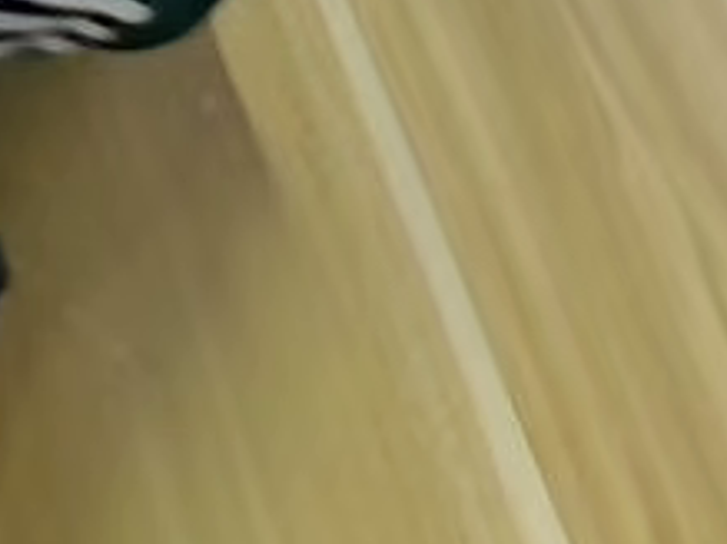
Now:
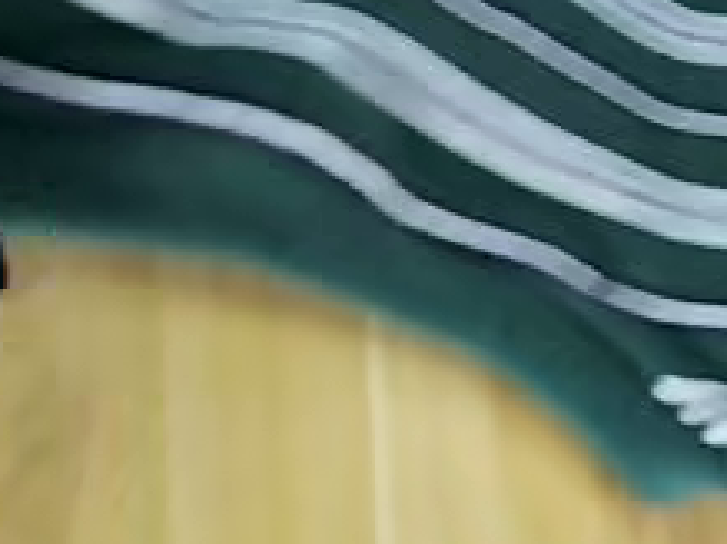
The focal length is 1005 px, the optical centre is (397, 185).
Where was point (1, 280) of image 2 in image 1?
on the gripper
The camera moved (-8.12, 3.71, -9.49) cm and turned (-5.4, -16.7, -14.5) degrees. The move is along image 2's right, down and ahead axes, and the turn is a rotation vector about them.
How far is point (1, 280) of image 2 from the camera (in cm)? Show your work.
In image 1: it moves with the camera, so can't triangulate
Depth by eye ≈ 10.0 cm
